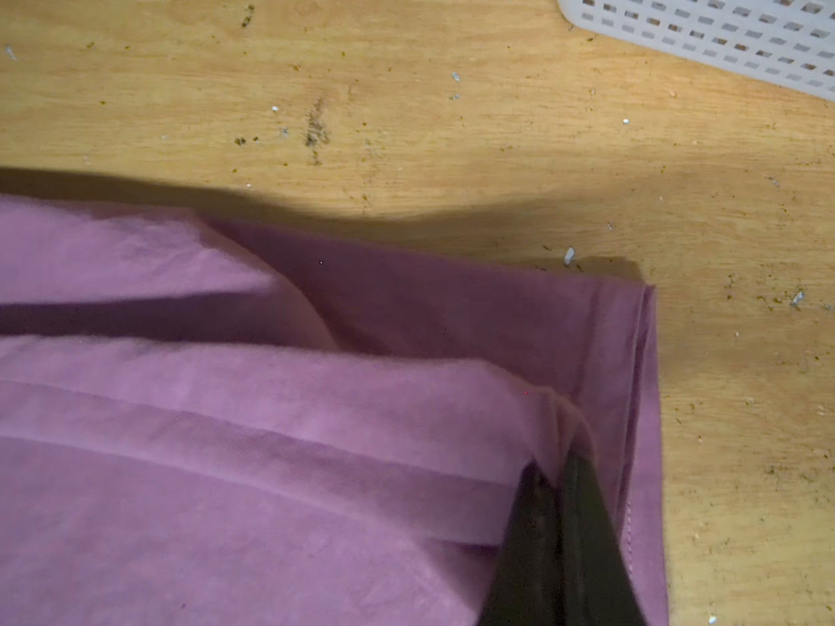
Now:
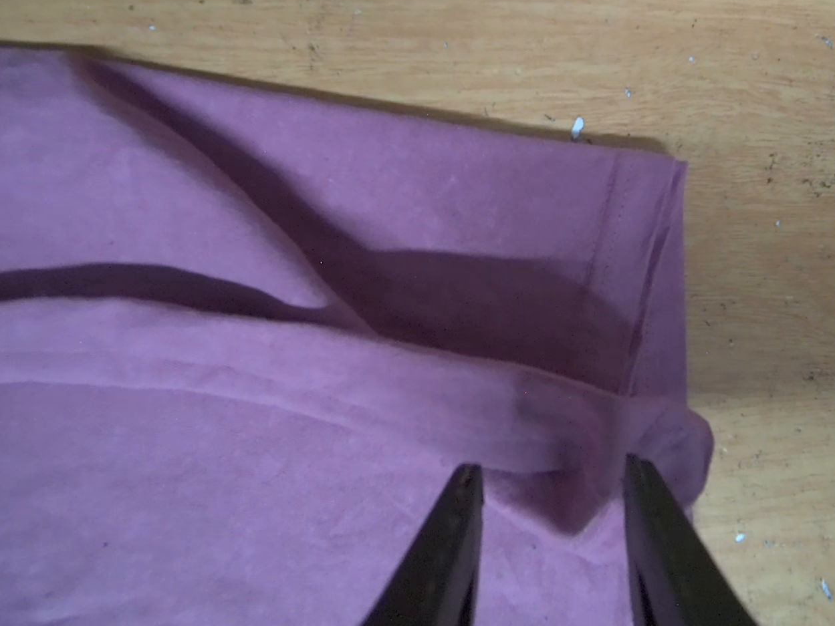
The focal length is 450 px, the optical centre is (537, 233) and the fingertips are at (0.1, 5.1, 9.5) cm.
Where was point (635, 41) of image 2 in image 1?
[615, 185]
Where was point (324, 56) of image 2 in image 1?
[373, 203]
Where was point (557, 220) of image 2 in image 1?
[551, 331]
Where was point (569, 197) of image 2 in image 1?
[561, 312]
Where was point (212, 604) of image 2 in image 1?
out of view
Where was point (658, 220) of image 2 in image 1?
[635, 333]
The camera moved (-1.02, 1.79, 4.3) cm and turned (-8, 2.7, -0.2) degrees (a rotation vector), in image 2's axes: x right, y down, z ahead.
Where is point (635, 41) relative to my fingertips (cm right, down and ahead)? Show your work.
Same point in image 1: (615, 185)
Lens distortion: small, but non-square pixels can throw off triangulation
Depth ≈ 18.0 cm
Right of the camera ≈ 3.9 cm
Down from the camera ≈ -7.2 cm
Offset = (right, down, depth) - fingertips = (3.9, -7.2, 18.0) - (0.1, 5.1, 9.5) = (3.8, -12.3, 8.5) cm
Between the fingers? no
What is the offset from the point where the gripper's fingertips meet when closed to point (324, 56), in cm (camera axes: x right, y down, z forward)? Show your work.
Same point in image 1: (373, 203)
Lens distortion: small, but non-square pixels can throw off triangulation
Depth ≈ 16.8 cm
Right of the camera ≈ -8.0 cm
Down from the camera ≈ -6.2 cm
Offset = (right, down, depth) - fingertips = (-8.0, -6.2, 16.8) - (0.1, 5.1, 9.5) = (-8.1, -11.3, 7.3) cm
Between the fingers? no
